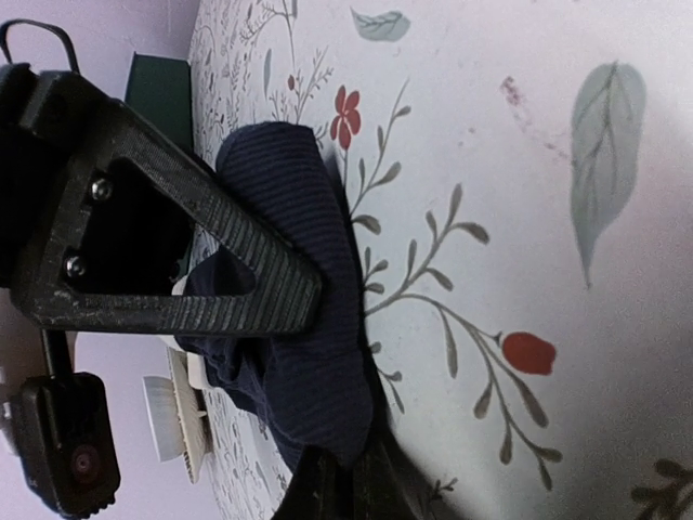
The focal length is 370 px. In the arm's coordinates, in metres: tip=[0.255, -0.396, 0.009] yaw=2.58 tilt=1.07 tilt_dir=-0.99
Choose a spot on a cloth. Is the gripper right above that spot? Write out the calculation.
Cloth: at (301, 381)
Where the gripper would land: (344, 441)
Offset right in the image ≈ 0.001 m
Offset up in the image ≈ 0.022 m
Image right, in the arm's axes = (cos(yaw), sin(yaw)) = (cos(2.58), sin(2.58)) = (-0.846, 0.533)
Image up, in the arm's axes = (-sin(yaw), cos(yaw)) = (-0.533, -0.846)
Move = offset right · image right + offset up · image up = 0.001 · (-0.846, 0.533) + 0.022 · (-0.533, -0.846) = (-0.013, -0.018) m
Goal = tip + move = (0.255, -0.396) + (-0.013, -0.018) = (0.242, -0.414) m
Length of the move = √((-0.013)² + (-0.018)²) = 0.022 m
Lined up (within 0.02 m)? 0.022 ≥ 0.02, so no
